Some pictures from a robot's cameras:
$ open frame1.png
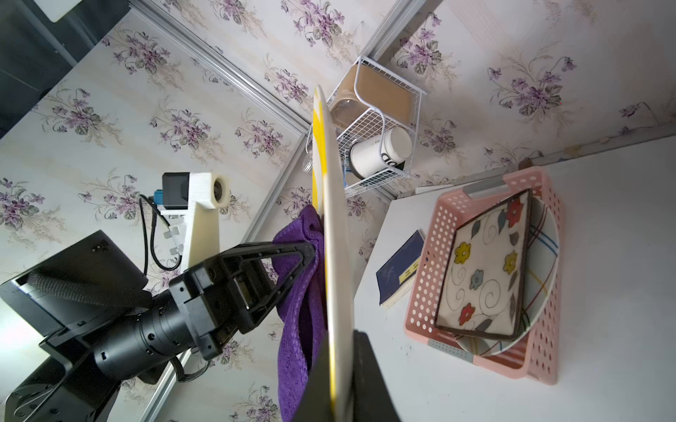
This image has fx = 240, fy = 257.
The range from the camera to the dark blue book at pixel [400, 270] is 64.3 cm.
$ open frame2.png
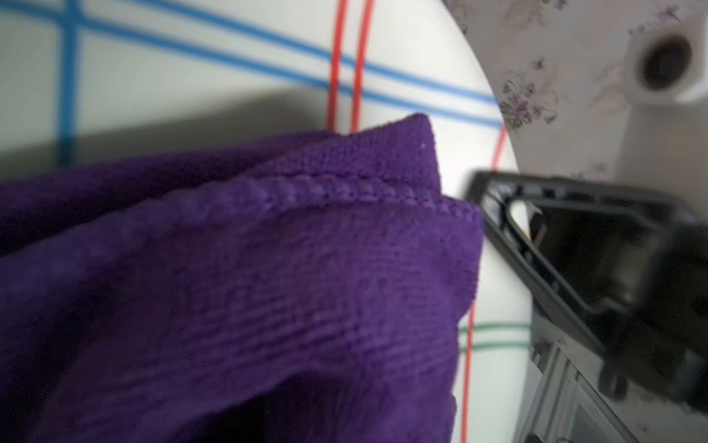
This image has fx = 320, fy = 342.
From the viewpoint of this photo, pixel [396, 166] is 6.5 cm away.
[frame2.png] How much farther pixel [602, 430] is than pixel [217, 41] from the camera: 61.3 cm.
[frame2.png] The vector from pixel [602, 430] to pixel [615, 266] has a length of 80.5 cm.
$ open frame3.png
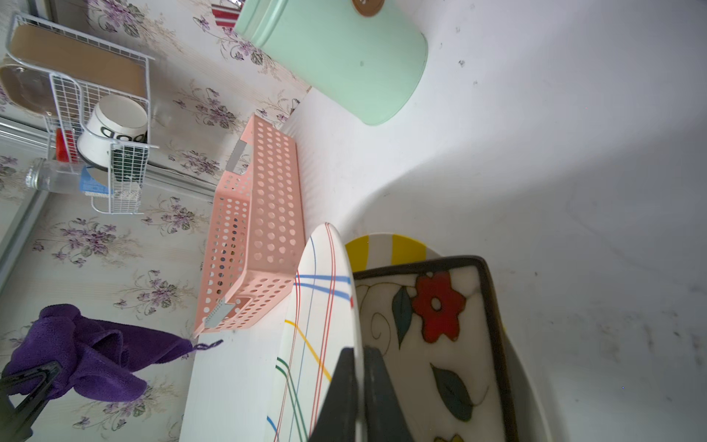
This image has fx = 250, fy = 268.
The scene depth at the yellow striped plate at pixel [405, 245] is 19.9 cm.
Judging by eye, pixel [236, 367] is 43.4 cm from the camera.
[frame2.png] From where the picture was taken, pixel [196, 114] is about 7.5 cm away.
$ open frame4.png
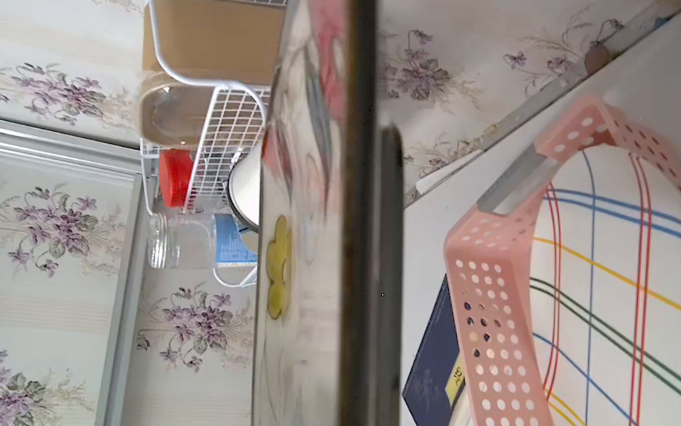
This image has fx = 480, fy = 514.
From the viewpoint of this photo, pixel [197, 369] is 70.9 cm away.
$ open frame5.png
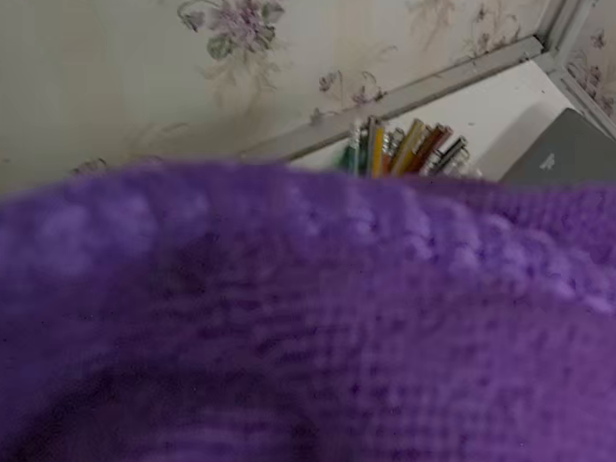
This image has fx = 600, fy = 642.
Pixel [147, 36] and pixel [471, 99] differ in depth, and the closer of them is pixel [147, 36].
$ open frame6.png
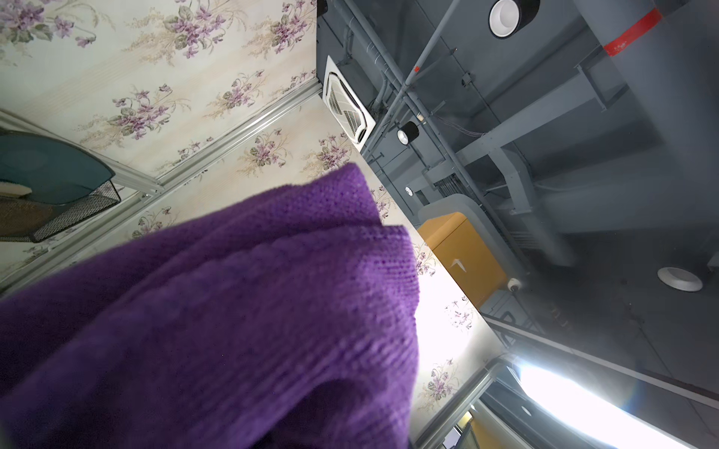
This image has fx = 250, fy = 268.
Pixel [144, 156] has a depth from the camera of 60.0 cm.
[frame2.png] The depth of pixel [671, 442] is 66.9 cm.
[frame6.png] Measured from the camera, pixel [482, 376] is 84.0 cm away.
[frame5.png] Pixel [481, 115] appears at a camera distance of 68.9 cm.
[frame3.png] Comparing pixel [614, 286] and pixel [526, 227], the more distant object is pixel [526, 227].
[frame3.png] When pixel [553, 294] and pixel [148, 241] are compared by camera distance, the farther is pixel [148, 241].
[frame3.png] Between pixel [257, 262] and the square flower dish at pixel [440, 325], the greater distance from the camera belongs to pixel [257, 262].
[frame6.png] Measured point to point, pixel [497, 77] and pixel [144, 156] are 292.7 cm apart.
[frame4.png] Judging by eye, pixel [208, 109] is 40.6 cm from the camera.
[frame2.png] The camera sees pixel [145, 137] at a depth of 7.2 cm.
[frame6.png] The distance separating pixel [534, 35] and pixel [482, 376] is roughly 246.4 cm.
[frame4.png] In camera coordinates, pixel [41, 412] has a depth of 61.8 cm.
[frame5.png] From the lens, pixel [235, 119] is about 61.1 cm away.
